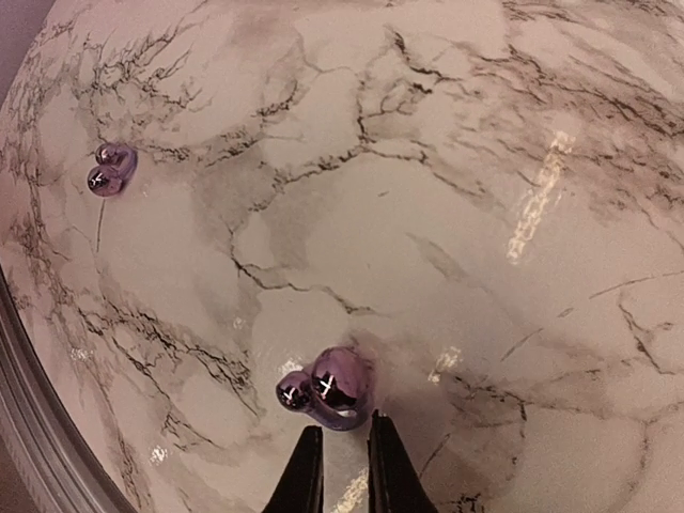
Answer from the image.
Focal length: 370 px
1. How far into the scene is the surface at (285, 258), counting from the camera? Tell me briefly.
12.0 centimeters from the camera.
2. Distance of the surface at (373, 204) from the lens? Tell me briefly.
It's 11.0 centimeters away.
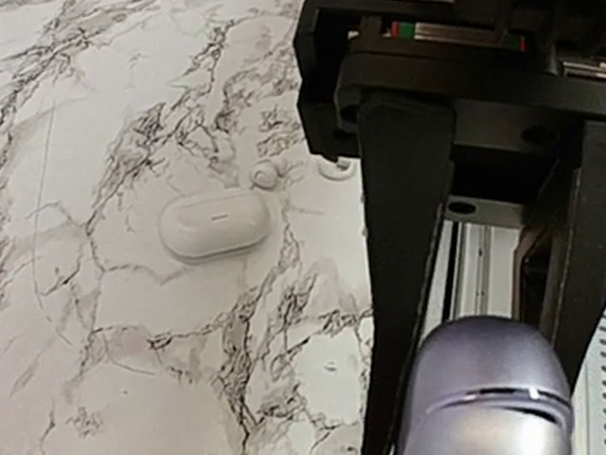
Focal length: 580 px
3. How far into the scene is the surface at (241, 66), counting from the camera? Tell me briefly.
47.5 centimeters from the camera.
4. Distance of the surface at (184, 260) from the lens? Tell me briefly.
It's 34.0 centimeters away.
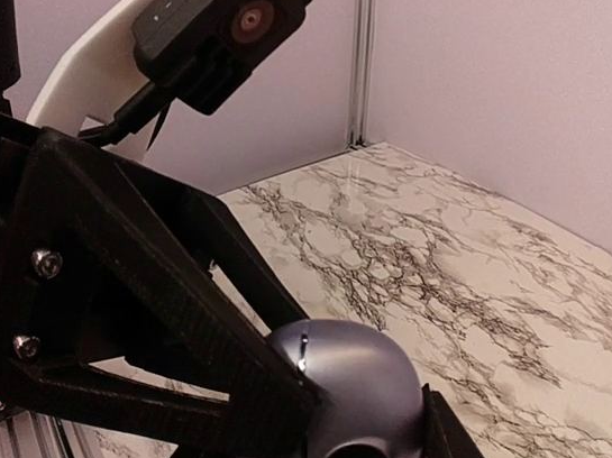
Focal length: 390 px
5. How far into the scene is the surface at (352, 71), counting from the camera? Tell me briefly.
80.1 centimeters from the camera.
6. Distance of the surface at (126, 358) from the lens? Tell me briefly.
It's 12.1 centimeters away.
